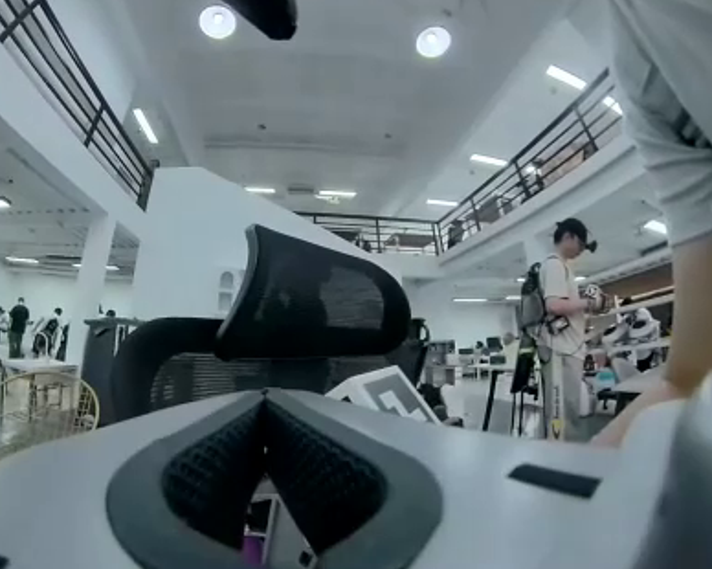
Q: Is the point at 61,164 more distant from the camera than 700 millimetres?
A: Yes.
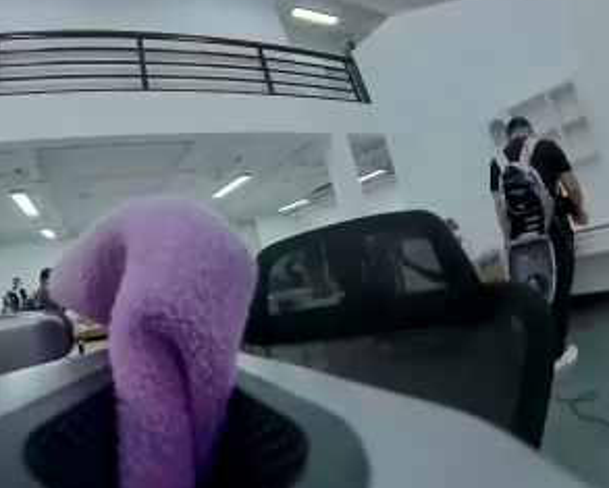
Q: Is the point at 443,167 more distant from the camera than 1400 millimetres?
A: Yes.
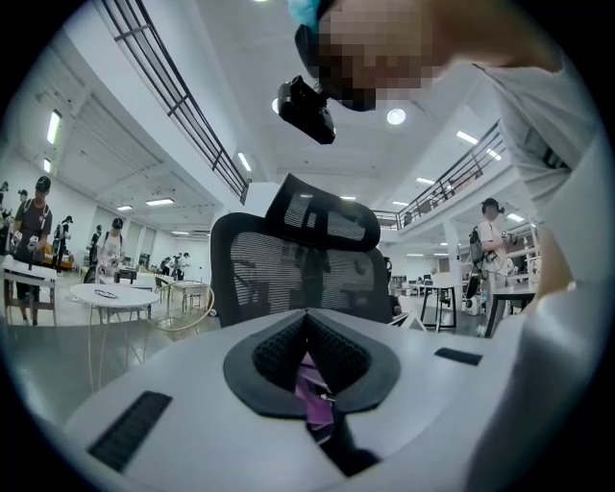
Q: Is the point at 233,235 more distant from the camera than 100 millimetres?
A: Yes.
